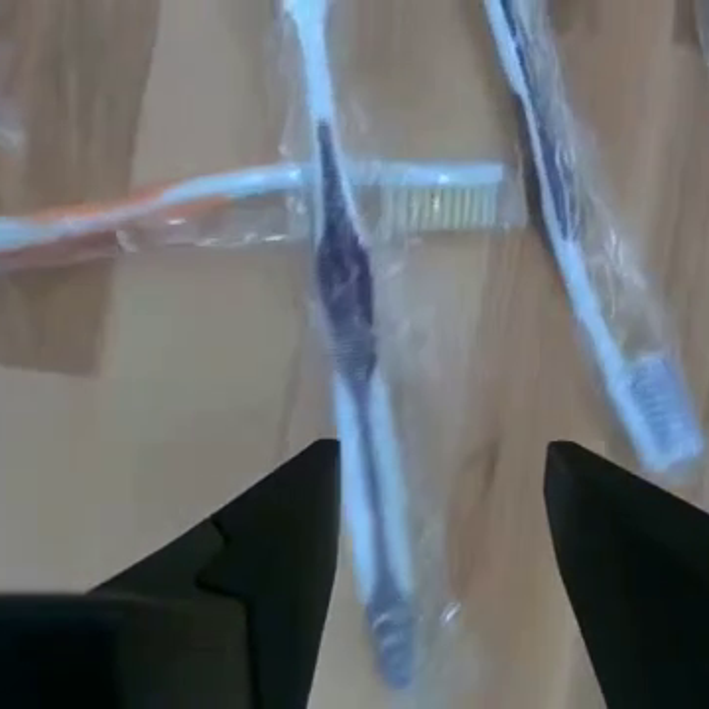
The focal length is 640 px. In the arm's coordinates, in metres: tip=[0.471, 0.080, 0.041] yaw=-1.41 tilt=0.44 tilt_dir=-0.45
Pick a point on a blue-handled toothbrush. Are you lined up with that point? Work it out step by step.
Blue-handled toothbrush: pixel (351, 337)
Where the gripper would land: (379, 433)
Offset right in the picture ~ -0.007 m
Offset up in the picture ~ 0.022 m
Picture right, in the arm's axes = (cos(yaw), sin(yaw)) = (cos(-1.41), sin(-1.41)) = (0.160, -0.987)
Picture up, in the arm's axes = (-sin(yaw), cos(yaw)) = (0.987, 0.160)
Move = offset right * picture right + offset up * picture up = -0.007 * (0.160, -0.987) + 0.022 * (0.987, 0.160) = (0.021, 0.010) m
Target = tip + move = (0.471, 0.080) + (0.021, 0.010) = (0.492, 0.090) m
Length of the move = sqrt(0.021**2 + 0.010**2) = 0.023 m
Lined up (within 0.02 m)? 0.023 >= 0.02, so no
